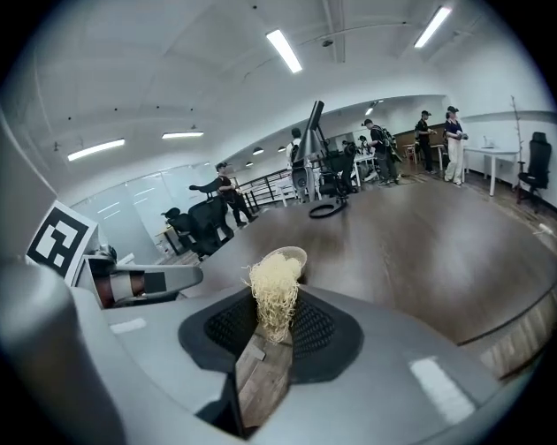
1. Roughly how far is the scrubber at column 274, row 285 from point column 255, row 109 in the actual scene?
About 4.50 m
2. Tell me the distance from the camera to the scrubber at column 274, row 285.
About 0.08 m
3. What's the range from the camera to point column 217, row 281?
About 0.38 m
